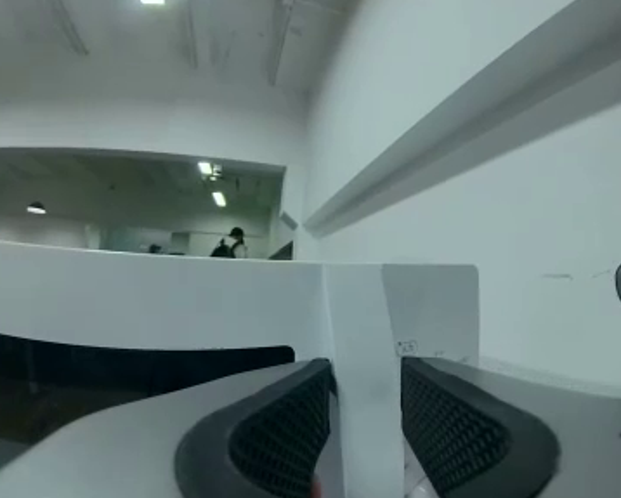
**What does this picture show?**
A gripper with two dark textured fingers is close to a white panel in a room with white walls, and a person is visible through an opening in the background.

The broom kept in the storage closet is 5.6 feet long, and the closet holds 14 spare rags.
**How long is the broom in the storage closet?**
The broom is 5.6 feet long.

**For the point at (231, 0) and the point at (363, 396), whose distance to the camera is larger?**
The farther one is the point at (231, 0).

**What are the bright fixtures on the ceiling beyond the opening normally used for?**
They are normally used to light up the room.

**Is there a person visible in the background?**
Yes, a person wearing a dark cap can be seen in the background.

